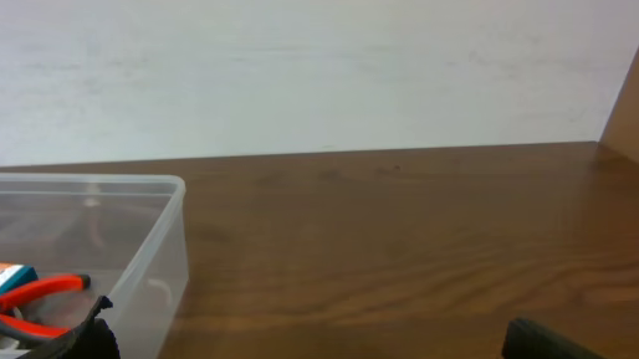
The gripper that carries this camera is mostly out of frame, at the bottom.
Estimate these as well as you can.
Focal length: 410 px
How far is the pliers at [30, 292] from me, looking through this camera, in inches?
Approximately 13.1 inches.
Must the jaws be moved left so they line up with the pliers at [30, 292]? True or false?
True.
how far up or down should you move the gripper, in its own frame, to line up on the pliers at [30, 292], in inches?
Down: 5.3 inches.
